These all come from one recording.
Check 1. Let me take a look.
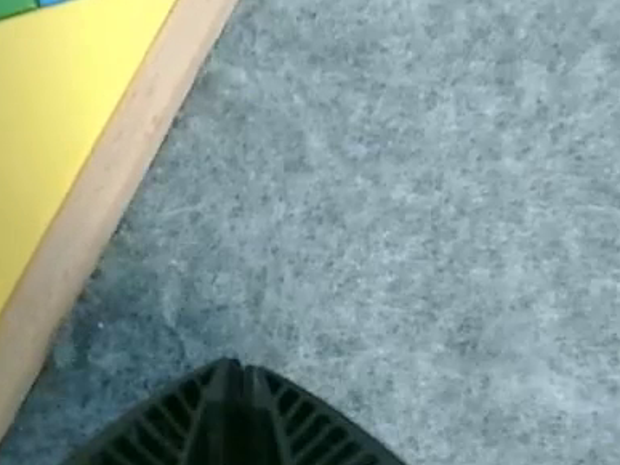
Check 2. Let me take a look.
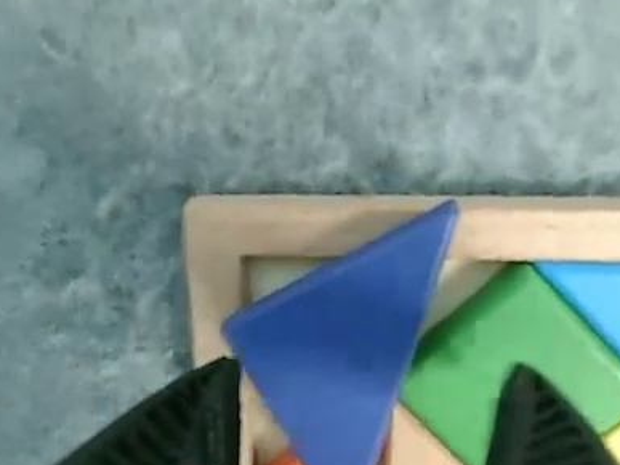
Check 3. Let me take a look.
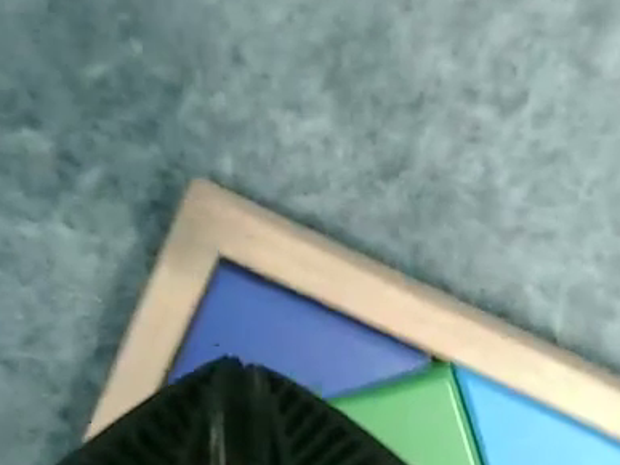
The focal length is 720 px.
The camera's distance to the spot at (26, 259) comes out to 154 mm.
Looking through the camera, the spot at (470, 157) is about 145 mm away.
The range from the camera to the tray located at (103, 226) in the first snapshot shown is 141 mm.
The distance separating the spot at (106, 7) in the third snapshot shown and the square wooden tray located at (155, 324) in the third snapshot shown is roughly 64 mm.
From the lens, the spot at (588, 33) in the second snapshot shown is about 124 mm away.
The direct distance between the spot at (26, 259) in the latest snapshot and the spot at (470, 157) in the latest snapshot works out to 96 mm.
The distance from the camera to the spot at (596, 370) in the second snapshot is 133 mm.
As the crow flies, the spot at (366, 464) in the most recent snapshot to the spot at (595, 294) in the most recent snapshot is 76 mm.
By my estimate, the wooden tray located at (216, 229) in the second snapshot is 133 mm from the camera.
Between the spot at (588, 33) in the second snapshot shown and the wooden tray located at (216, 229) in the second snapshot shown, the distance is 73 mm.
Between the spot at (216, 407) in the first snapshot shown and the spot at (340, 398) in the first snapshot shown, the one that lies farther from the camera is the spot at (340, 398) in the first snapshot shown.
